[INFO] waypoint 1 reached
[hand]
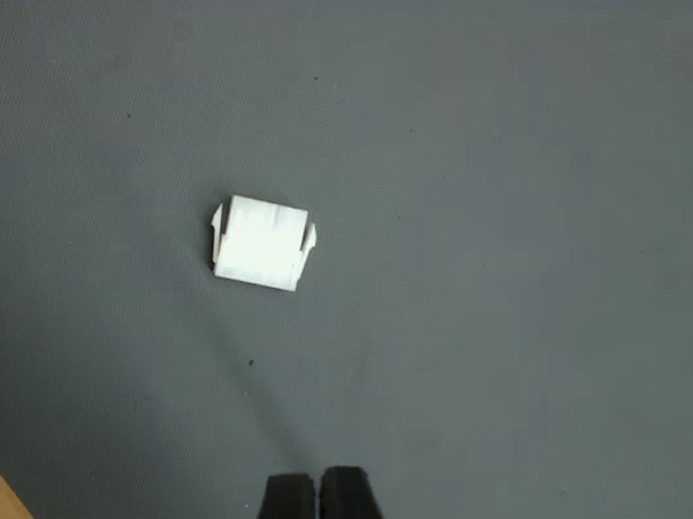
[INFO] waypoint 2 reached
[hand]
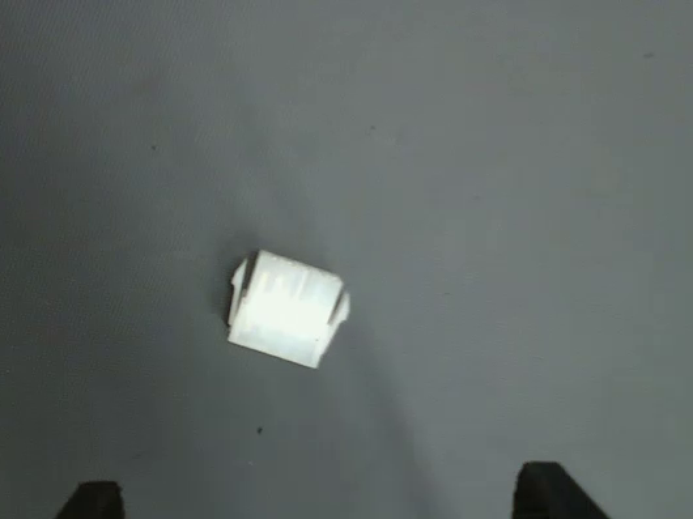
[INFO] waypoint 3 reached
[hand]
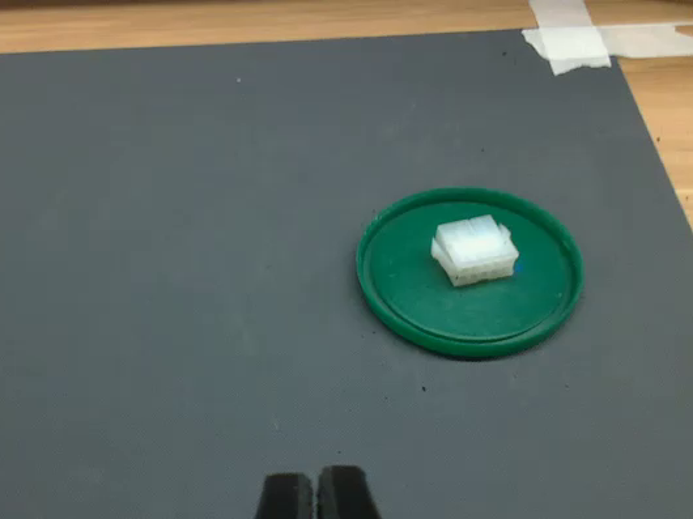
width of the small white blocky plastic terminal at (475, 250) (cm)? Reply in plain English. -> Looks like 3.0 centimetres.
